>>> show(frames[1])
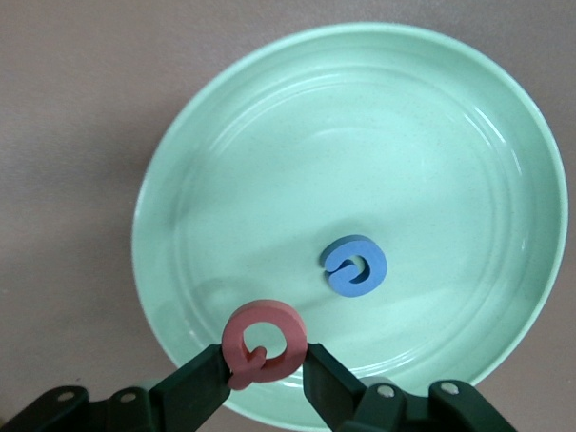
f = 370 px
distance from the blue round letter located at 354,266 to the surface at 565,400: 0.176 meters
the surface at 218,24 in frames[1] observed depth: 0.160 meters
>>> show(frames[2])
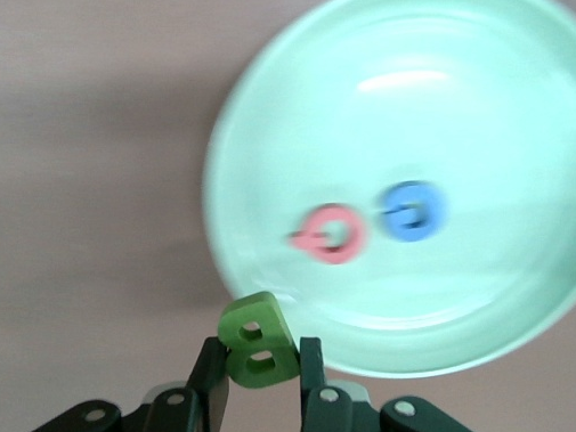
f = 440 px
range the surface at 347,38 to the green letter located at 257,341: 0.136 meters
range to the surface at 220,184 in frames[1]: 0.173 meters
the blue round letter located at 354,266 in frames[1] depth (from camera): 0.185 meters
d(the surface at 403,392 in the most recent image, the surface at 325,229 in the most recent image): 0.122 meters
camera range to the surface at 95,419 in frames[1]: 0.100 meters
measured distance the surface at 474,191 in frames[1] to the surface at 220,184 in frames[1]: 0.125 meters
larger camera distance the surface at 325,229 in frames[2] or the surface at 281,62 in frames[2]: the surface at 325,229 in frames[2]
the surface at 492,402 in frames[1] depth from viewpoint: 0.228 meters
